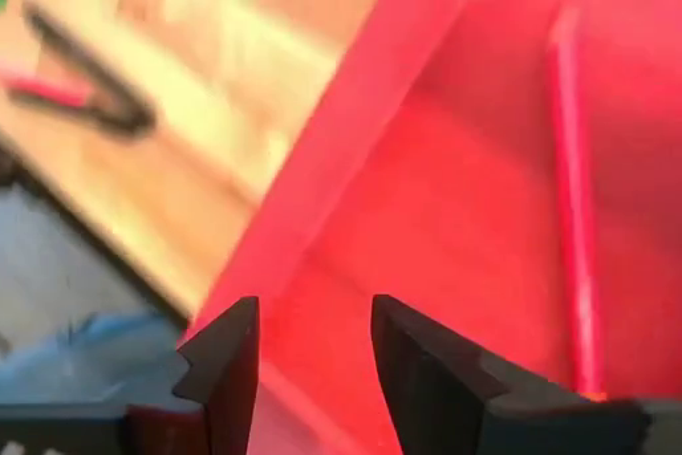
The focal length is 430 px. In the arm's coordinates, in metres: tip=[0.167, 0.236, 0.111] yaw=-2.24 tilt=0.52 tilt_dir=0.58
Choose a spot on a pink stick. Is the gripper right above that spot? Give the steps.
Pink stick: pixel (571, 199)
Where the gripper would land: (420, 234)
Error right in the picture ~ 0.062 m
Error up in the picture ~ 0.022 m
Picture right, in the arm's axes = (cos(yaw), sin(yaw)) = (cos(-2.24), sin(-2.24)) = (-0.620, -0.784)
Picture up, in the arm's axes = (-sin(yaw), cos(yaw)) = (0.784, -0.620)
Move = error right * picture right + error up * picture up = 0.062 * (-0.620, -0.784) + 0.022 * (0.784, -0.620) = (-0.021, -0.062) m
Target = tip + move = (0.167, 0.236) + (-0.021, -0.062) = (0.146, 0.174) m
Length of the move = sqrt((-0.021)**2 + (-0.062)**2) = 0.065 m
Lined up (within 0.02 m)? 0.065 >= 0.02, so no
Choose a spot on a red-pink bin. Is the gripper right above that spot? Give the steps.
Red-pink bin: pixel (446, 199)
Where the gripper would land: (420, 234)
Error right in the picture ~ 0.011 m
Error up in the picture ~ 0.019 m
Picture right, in the arm's axes = (cos(yaw), sin(yaw)) = (cos(-2.24), sin(-2.24)) = (-0.620, -0.784)
Picture up, in the arm's axes = (-sin(yaw), cos(yaw)) = (0.784, -0.620)
Move = error right * picture right + error up * picture up = 0.011 * (-0.620, -0.784) + 0.019 * (0.784, -0.620) = (0.008, -0.020) m
Target = tip + move = (0.167, 0.236) + (0.008, -0.020) = (0.175, 0.216) m
Length of the move = sqrt(0.008**2 + (-0.020)**2) = 0.022 m
Lined up (within 0.02 m)? 0.022 >= 0.02, so no
